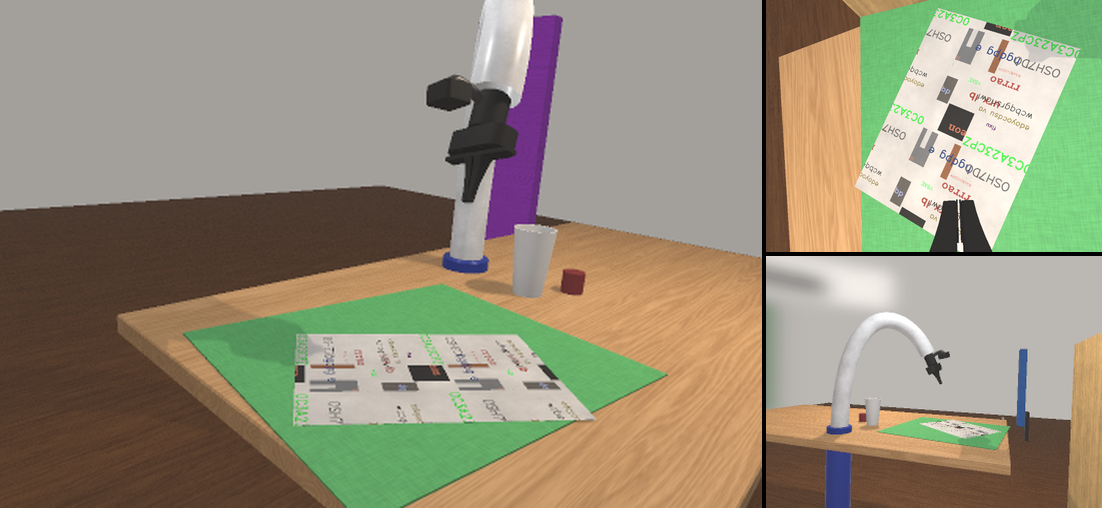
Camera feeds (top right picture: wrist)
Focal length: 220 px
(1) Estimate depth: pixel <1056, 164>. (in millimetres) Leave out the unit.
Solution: 253
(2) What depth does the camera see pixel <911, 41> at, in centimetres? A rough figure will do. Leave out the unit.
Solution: 34
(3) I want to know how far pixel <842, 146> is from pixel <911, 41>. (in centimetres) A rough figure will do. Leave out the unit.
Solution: 19
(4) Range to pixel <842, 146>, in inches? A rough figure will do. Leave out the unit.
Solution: 14
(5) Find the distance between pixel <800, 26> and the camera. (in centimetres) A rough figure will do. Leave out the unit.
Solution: 128
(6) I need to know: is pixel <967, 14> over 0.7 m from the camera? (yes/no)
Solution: no
